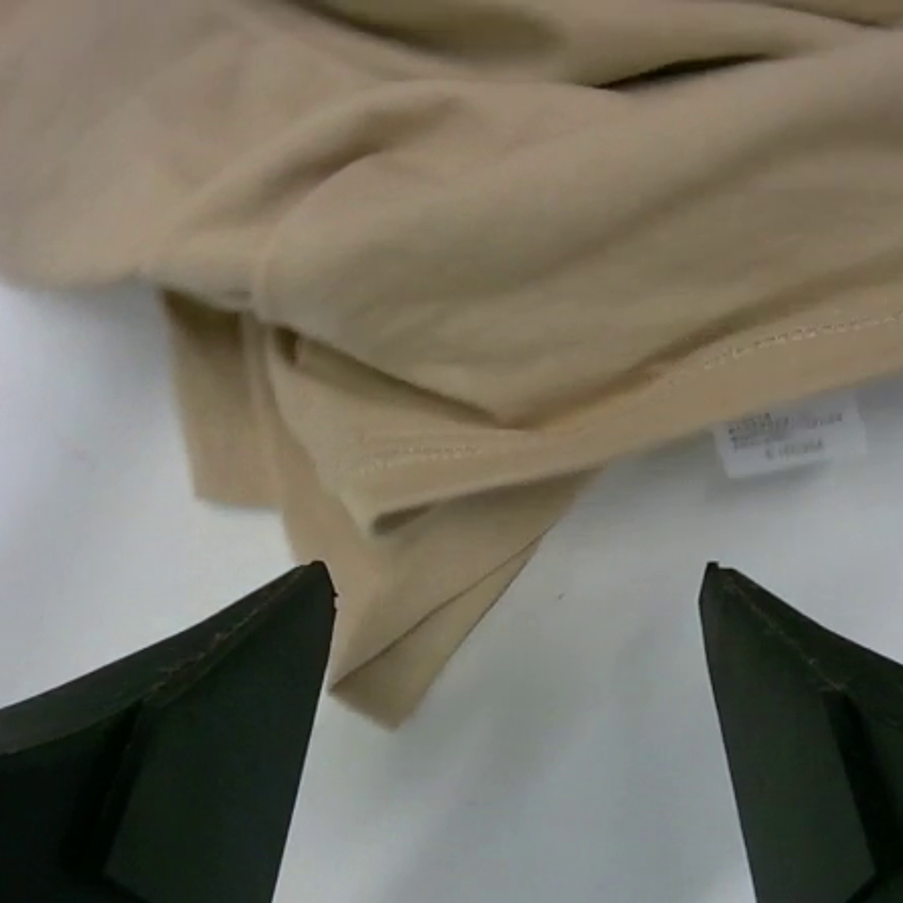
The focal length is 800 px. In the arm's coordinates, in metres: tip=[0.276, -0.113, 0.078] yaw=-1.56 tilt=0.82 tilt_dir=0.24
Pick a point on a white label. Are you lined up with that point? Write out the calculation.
White label: at (814, 430)
Spot straight below the gripper: (587, 531)
Offset right in the picture ~ 0.060 m
Offset up in the picture ~ 0.027 m
Picture right, in the arm's axes = (cos(yaw), sin(yaw)) = (cos(-1.56), sin(-1.56)) = (0.011, -1.000)
Picture up, in the arm's axes = (-sin(yaw), cos(yaw)) = (1.000, 0.011)
Move = offset right * picture right + offset up * picture up = 0.060 * (0.011, -1.000) + 0.027 * (1.000, 0.011) = (0.028, -0.060) m
Goal = tip + move = (0.276, -0.113) + (0.028, -0.060) = (0.304, -0.173) m
Length of the move = sqrt(0.028**2 + (-0.060)**2) = 0.066 m
Lined up (within 0.02 m)? 0.066 >= 0.02, so no
